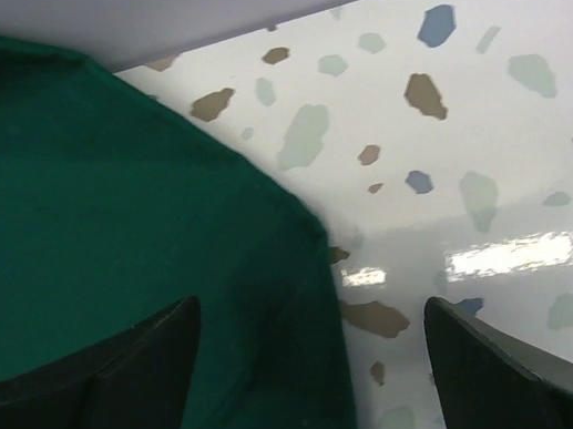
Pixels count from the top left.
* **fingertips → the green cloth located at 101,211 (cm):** 9.6
